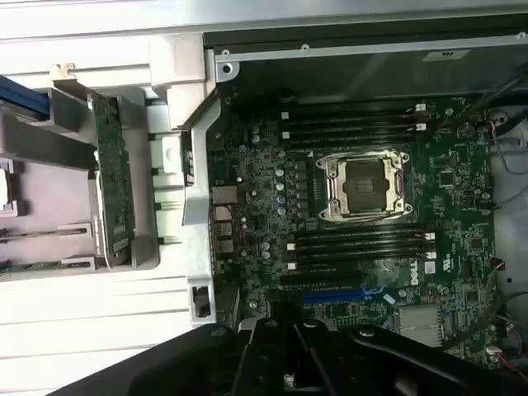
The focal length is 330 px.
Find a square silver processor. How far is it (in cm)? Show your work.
Pixel: (365, 185)
Edge pixels: (327, 188), (404, 184)
Apparent size = sqrt((404 - 327)^2 + (188 - 184)^2) = 77 px
Physical size: about 8.5 cm
Depth = focal length * physical size / apparent size = 330 * 8.5 / 77 = 36.4 cm
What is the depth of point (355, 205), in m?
0.355
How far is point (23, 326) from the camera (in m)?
0.374
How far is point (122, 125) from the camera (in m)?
0.345
